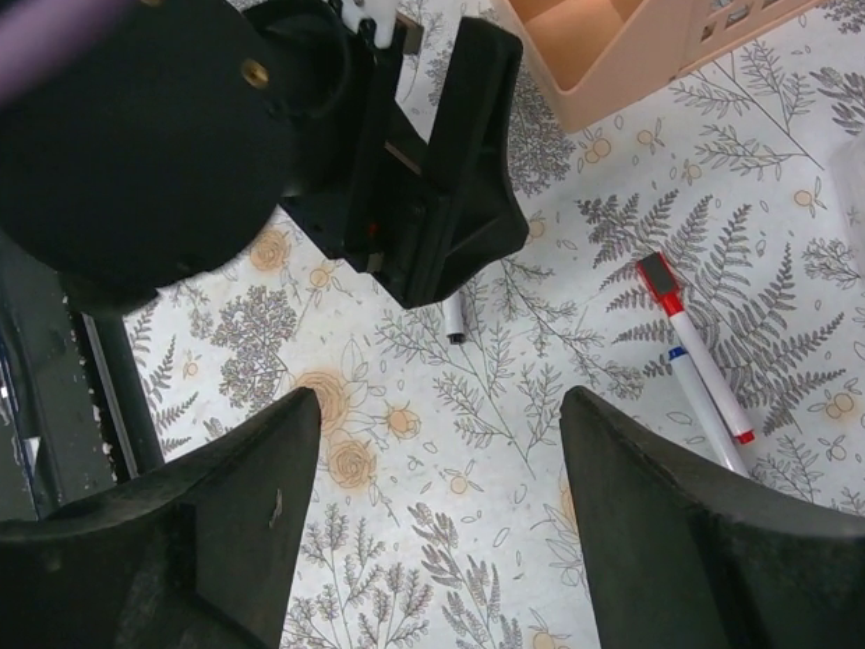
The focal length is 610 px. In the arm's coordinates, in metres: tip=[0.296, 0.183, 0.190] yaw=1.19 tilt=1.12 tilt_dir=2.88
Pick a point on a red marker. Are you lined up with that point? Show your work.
Red marker: at (696, 348)
Spot straight below the gripper: (530, 435)
Error right in the image ~ 0.087 m
Error up in the image ~ 0.041 m
Image right, in the arm's axes = (cos(yaw), sin(yaw)) = (cos(1.19), sin(1.19)) = (0.372, 0.928)
Image up, in the arm's axes = (-sin(yaw), cos(yaw)) = (-0.928, 0.372)
Move = error right * image right + error up * image up = 0.087 * (0.372, 0.928) + 0.041 * (-0.928, 0.372) = (-0.006, 0.096) m
New position = tip + move = (0.296, 0.183) + (-0.006, 0.096) = (0.290, 0.279) m
Length of the move = sqrt((-0.006)**2 + 0.096**2) = 0.096 m
Lined up (within 0.02 m)? 0.096 >= 0.02, so no
